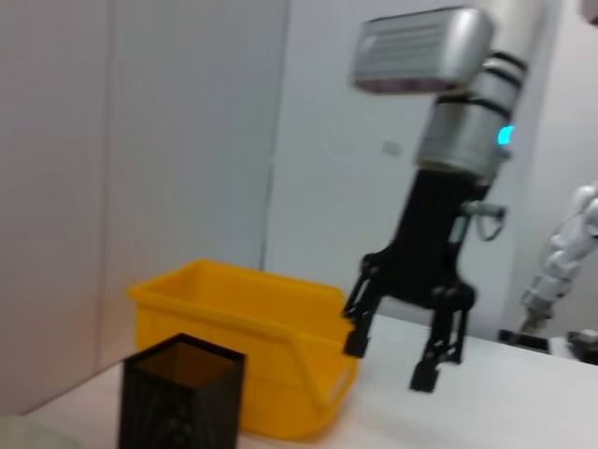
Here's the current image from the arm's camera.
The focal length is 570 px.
The image puts point (103, 168) at a depth of 585 millimetres.
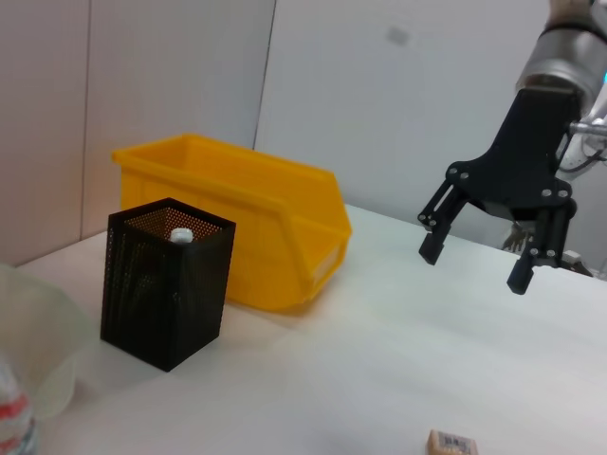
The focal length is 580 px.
The image puts point (46, 434) at a depth of 373 millimetres.
